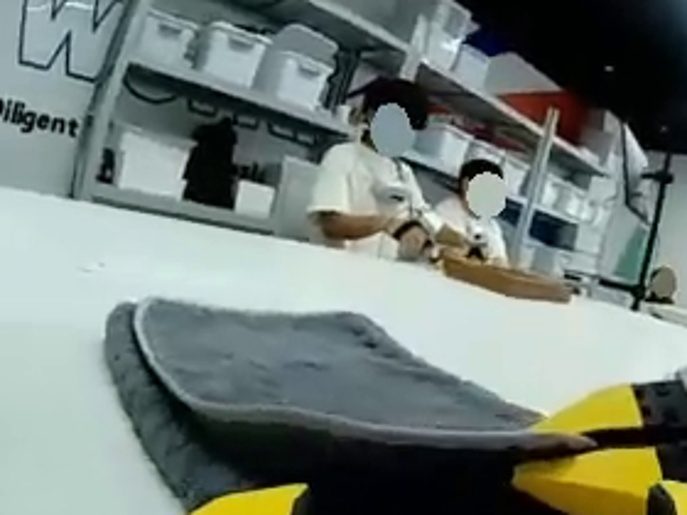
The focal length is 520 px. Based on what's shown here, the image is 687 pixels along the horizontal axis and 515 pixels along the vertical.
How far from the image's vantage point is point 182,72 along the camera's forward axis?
2064mm

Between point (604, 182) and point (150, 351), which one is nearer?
point (150, 351)

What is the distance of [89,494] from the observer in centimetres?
17.2

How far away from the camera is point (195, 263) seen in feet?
2.28

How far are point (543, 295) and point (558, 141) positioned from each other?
289.7 centimetres

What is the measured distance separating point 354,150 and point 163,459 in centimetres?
168.9

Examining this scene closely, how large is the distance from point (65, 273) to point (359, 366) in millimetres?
313

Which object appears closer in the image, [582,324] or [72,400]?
[72,400]

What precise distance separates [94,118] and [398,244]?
152.1cm

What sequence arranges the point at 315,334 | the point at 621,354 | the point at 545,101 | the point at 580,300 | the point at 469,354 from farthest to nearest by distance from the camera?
the point at 545,101, the point at 580,300, the point at 621,354, the point at 469,354, the point at 315,334

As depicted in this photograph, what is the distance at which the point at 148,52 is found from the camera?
82.16 inches

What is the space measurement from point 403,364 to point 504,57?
14.457 ft

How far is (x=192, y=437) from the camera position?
0.21 m

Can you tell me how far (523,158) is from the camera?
406.0 cm

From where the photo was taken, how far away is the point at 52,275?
0.44 metres

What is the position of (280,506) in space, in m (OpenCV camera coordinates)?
(-0.015, 0.050, 0.099)

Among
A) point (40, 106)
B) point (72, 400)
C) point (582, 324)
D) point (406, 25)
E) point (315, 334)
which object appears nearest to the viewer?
point (72, 400)

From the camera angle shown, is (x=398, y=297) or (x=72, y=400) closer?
(x=72, y=400)

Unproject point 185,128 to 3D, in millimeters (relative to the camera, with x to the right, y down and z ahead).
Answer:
(-899, -692, 2733)

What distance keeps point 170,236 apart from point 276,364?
0.62m

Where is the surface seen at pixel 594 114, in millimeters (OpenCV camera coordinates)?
(2439, -1462, 4597)

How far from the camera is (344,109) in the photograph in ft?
9.65

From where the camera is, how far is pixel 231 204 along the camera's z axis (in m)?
2.65
